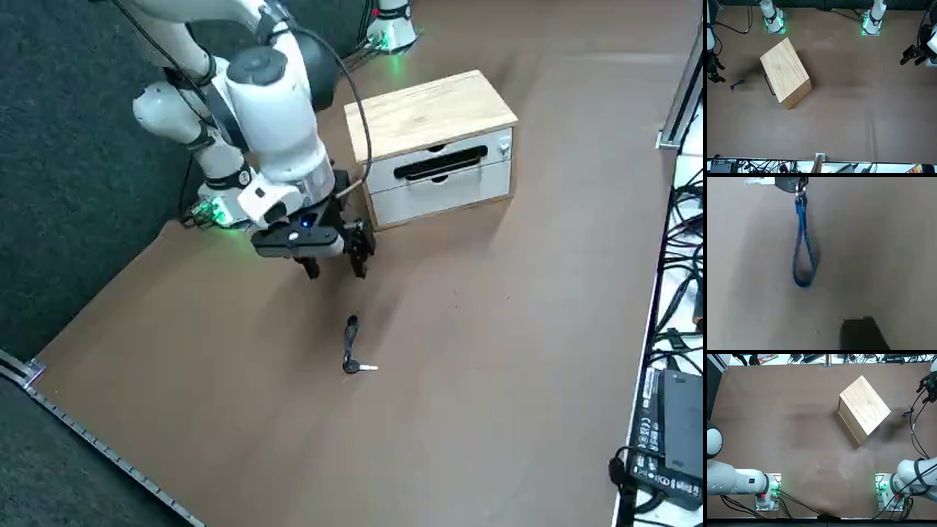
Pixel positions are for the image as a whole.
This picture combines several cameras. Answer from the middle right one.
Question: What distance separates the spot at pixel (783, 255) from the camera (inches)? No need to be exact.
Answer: Relative to the camera, the spot at pixel (783, 255) sits at a depth of 14 in.

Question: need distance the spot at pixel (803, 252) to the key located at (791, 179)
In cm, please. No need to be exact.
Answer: The distance from the spot at pixel (803, 252) to the key located at (791, 179) is 8 cm.

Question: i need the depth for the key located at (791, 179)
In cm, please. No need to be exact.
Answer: From the lens, the key located at (791, 179) is about 32 cm away.

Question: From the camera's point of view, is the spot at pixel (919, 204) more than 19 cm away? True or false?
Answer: true

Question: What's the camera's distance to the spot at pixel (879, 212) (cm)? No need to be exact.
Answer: From where the picture was taken, the spot at pixel (879, 212) is about 34 cm away.

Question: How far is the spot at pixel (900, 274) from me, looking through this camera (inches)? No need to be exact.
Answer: Relative to the camera, the spot at pixel (900, 274) sits at a depth of 14 in.

